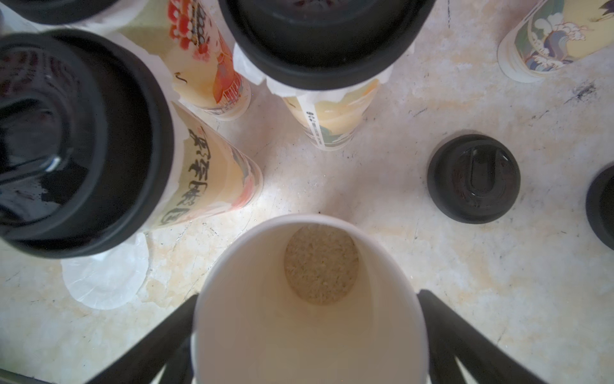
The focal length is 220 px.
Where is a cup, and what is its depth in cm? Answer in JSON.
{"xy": [114, 164], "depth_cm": 8.0}
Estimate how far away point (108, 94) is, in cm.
7.8
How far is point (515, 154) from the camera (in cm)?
23.7
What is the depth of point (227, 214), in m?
0.262
